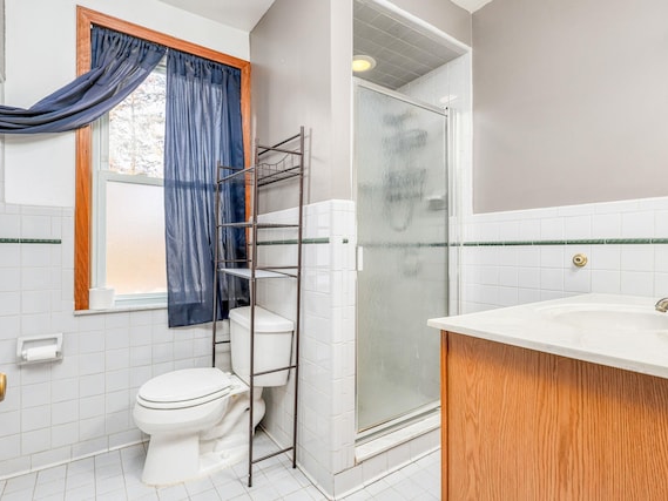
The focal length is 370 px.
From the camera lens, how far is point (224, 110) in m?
2.19

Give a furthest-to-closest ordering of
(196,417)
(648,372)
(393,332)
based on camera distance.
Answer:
(393,332), (196,417), (648,372)

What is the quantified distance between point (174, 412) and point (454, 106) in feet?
7.20

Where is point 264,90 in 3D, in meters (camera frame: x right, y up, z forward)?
(-0.40, 0.93, 2.14)

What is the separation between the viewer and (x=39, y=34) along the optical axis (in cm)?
172

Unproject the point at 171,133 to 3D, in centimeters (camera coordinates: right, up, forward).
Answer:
(-88, 64, 201)

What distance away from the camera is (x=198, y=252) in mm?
2074

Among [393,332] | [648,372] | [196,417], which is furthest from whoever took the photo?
[393,332]

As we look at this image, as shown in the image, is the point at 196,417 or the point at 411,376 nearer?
the point at 196,417

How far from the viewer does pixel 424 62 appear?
232 cm

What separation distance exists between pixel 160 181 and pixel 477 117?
1841 mm

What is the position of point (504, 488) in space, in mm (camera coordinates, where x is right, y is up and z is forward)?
(435, -609, 943)

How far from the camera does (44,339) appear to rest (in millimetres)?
1707

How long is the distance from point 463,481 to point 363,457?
0.69 metres

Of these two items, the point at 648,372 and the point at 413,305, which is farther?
the point at 413,305

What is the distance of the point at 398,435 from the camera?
1809 millimetres

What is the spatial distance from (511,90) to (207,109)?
5.52ft

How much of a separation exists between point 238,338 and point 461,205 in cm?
146

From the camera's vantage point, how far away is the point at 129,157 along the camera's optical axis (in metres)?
1.99

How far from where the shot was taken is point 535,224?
6.06 feet

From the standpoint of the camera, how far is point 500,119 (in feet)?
6.60

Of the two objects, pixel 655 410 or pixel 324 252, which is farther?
pixel 324 252

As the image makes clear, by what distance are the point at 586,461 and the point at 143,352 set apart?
1.93 metres
